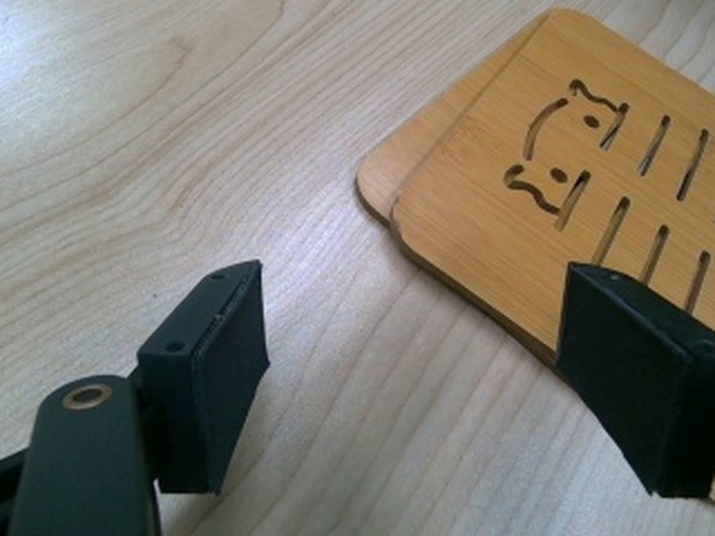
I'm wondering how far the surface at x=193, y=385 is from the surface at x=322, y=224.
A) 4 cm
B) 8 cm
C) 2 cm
B
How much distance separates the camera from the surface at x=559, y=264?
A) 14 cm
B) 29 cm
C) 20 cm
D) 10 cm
A
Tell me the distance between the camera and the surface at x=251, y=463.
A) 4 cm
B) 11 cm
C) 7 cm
B
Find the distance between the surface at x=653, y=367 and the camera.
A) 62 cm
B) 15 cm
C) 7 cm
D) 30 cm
C
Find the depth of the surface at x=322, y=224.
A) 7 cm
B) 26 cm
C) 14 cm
C
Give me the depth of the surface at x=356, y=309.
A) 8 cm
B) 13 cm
B
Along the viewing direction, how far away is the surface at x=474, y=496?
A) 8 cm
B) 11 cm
B
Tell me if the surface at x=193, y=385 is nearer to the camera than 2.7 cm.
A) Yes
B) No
B
